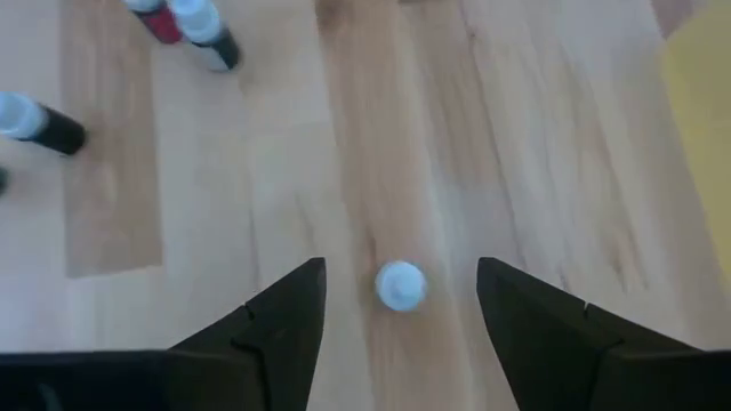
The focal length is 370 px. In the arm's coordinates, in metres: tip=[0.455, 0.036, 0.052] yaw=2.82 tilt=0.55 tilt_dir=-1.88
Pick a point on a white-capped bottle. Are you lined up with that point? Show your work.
White-capped bottle: at (399, 284)
Where the gripper would land: (396, 271)
Offset right in the image ≈ 0.001 m
Offset up in the image ≈ -0.005 m
Image right, in the arm's axes = (cos(yaw), sin(yaw)) = (cos(2.82), sin(2.82)) = (-0.949, 0.316)
Image up, in the arm's axes = (-sin(yaw), cos(yaw)) = (-0.316, -0.949)
Move = offset right × image right + offset up × image up = 0.001 × (-0.949, 0.316) + (-0.005) × (-0.316, -0.949) = (0.001, 0.005) m
Goal = tip + move = (0.455, 0.036) + (0.001, 0.005) = (0.456, 0.041) m
Distance to move = √(0.001² + 0.005²) = 0.005 m
Lined up (within 0.02 m)? 0.005 < 0.02, so yes
